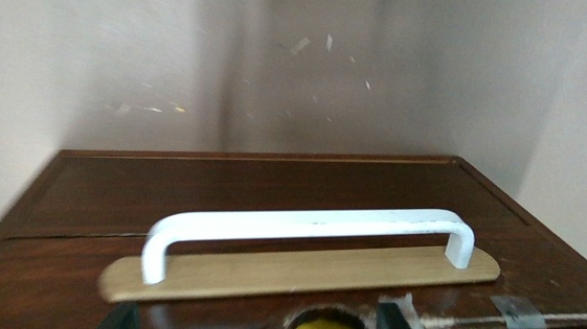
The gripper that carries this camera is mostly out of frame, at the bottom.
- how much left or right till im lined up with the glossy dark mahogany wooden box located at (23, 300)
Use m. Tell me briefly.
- That's 0.106 m left.
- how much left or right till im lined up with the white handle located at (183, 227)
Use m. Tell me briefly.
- That's 0.035 m left.
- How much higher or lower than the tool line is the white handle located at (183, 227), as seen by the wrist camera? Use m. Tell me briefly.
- 0.033 m up in the wrist view.
